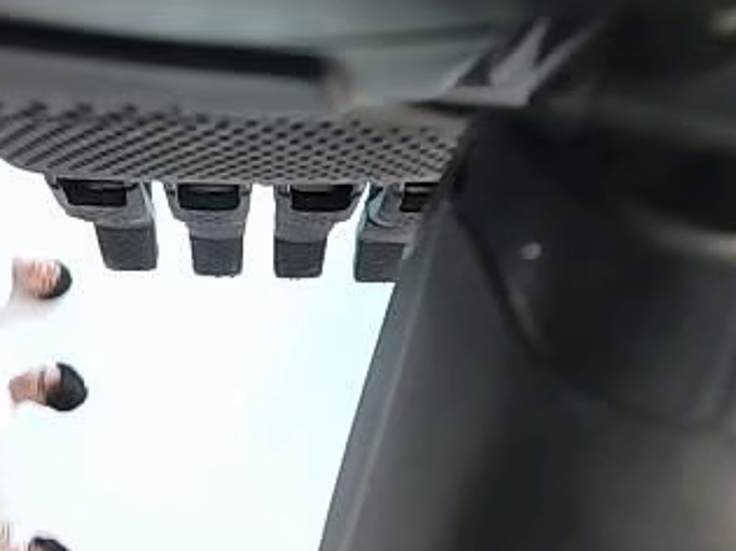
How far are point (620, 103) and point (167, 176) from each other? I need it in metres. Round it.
Just about 0.07 m.
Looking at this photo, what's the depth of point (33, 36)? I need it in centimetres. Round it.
Close to 5 cm.
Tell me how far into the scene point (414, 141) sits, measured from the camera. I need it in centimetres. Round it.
7 cm, roughly.
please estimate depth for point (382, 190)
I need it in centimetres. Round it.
Around 12 cm.
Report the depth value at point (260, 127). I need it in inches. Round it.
About 3 in from the camera.
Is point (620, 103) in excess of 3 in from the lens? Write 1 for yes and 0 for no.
0
